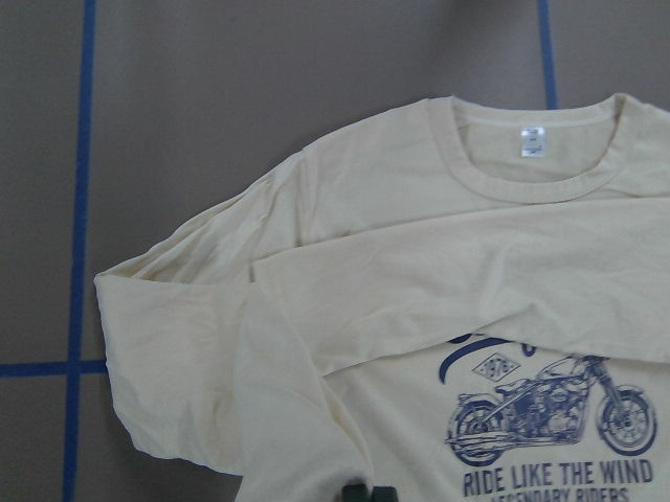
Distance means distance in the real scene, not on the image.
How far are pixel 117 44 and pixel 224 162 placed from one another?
0.486ft

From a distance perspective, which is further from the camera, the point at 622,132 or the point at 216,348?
the point at 622,132

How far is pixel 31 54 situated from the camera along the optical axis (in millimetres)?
439

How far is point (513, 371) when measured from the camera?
393mm

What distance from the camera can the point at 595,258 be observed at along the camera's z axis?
41.3 cm

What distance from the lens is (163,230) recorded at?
42.4 cm

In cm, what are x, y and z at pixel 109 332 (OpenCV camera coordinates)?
(-17.0, 5.9, 36.6)

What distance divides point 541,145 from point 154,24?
0.367 metres

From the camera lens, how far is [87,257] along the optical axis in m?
0.421

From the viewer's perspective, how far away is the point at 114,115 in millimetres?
436

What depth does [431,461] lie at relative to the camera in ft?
1.217

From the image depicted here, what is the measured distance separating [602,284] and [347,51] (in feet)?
1.000

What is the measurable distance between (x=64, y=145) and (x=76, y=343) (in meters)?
0.175

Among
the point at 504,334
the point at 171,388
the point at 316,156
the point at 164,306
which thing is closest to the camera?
the point at 171,388

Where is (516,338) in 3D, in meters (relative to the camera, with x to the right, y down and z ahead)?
(0.147, 0.069, 0.395)

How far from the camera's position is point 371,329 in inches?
15.08

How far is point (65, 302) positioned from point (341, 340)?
240 millimetres

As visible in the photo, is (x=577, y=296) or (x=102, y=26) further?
(x=102, y=26)

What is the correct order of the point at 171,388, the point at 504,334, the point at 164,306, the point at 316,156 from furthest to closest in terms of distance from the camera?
1. the point at 316,156
2. the point at 504,334
3. the point at 164,306
4. the point at 171,388

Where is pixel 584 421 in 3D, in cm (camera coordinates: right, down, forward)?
(20.0, 13.5, 38.9)

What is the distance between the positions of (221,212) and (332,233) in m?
0.096

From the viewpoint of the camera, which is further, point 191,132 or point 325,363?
point 191,132

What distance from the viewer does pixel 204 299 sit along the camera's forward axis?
0.370 m
